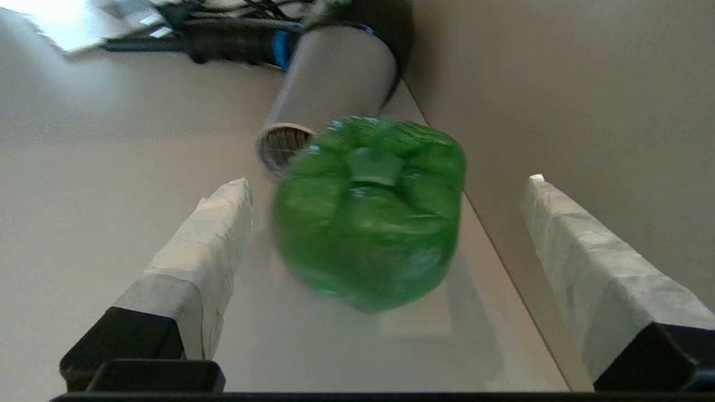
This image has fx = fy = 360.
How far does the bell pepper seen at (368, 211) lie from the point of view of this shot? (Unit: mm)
That's 117 mm.

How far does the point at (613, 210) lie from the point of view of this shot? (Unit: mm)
That's 136 mm.

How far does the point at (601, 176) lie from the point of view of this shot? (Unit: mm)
That's 139 mm.

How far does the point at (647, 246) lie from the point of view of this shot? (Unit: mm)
That's 125 mm.

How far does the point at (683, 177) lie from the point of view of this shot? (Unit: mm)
That's 111 mm.

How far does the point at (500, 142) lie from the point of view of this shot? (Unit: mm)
That's 194 mm.

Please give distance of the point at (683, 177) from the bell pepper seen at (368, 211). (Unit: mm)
I'd say 99 mm.

